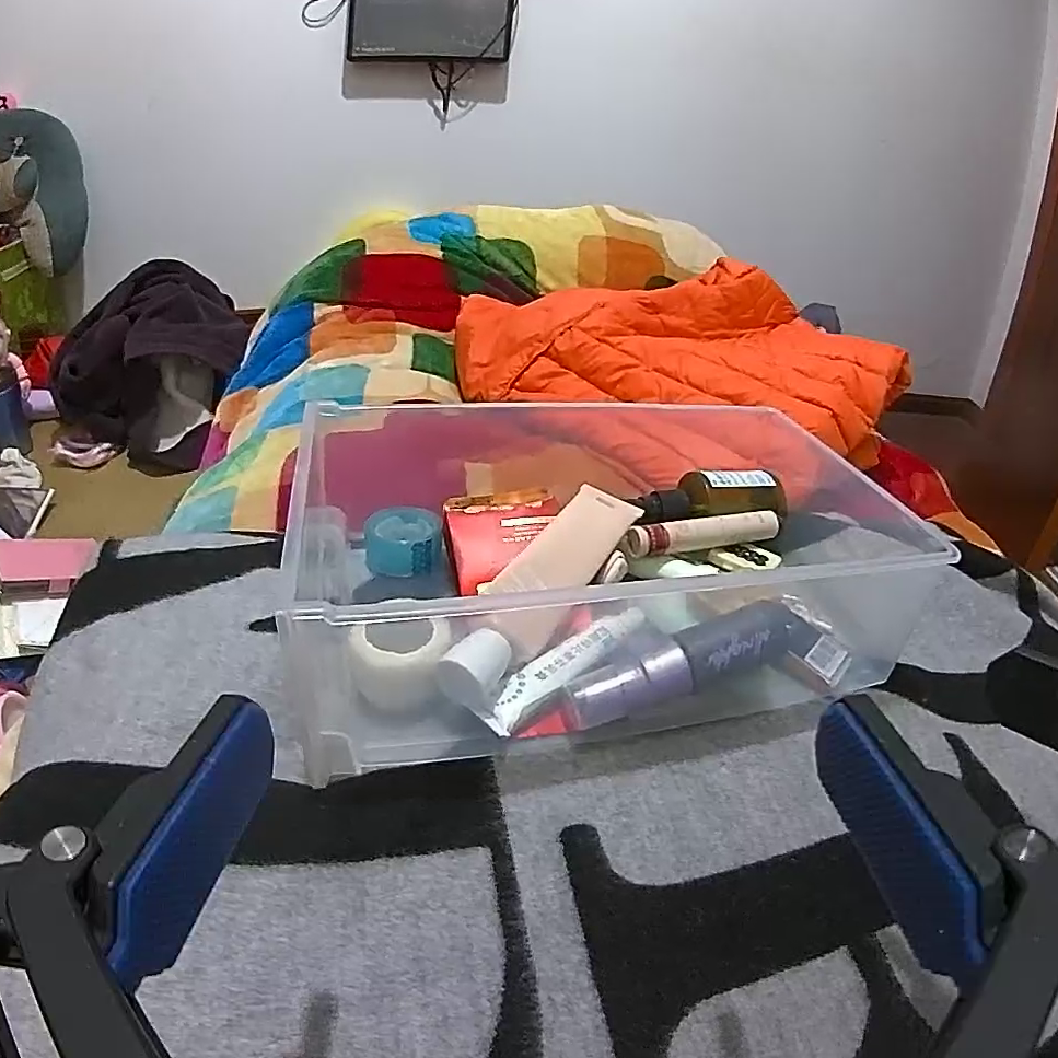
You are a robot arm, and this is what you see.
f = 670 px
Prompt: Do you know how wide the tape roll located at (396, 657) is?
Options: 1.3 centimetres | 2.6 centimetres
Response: 2.6 centimetres

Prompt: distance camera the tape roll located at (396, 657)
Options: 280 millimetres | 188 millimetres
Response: 188 millimetres

